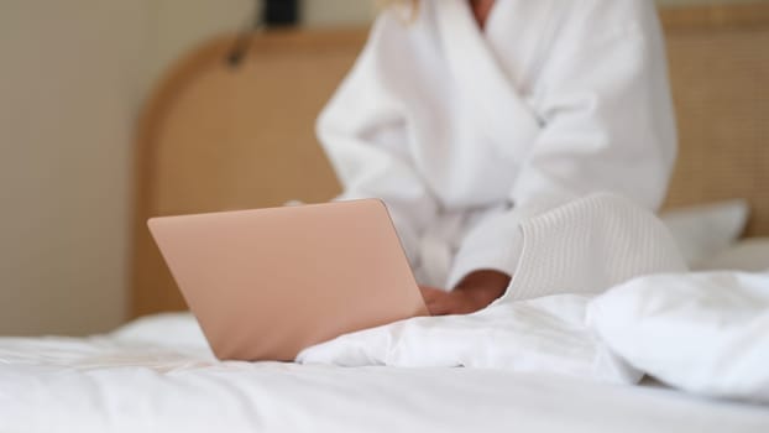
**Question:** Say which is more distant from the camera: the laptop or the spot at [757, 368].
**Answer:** Out of the laptop and the spot at [757, 368], the one further from the camera is the laptop.

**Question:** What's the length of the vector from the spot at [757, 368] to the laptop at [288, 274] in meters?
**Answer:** The segment joining the spot at [757, 368] and the laptop at [288, 274] has a length of 0.64 m.

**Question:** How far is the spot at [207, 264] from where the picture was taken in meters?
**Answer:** The spot at [207, 264] appears at a camera distance of 1.89 m.

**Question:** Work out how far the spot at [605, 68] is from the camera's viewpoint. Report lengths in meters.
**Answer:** Along the camera's viewing axis, the spot at [605, 68] is 2.51 m out.

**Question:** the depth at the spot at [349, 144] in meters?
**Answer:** The camera is separated from the spot at [349, 144] by 2.71 m.

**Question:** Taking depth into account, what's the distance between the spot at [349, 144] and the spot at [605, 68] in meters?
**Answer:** The spot at [349, 144] and the spot at [605, 68] sit about 0.48 m from each other.

